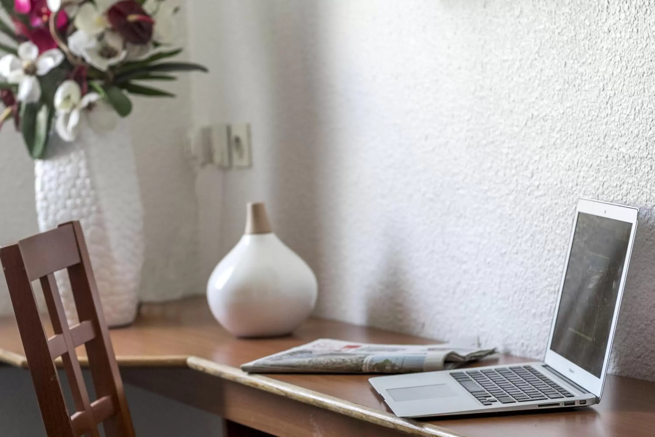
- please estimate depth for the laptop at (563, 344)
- approx. 4.6 ft
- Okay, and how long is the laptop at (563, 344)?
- approx. 1.2 ft
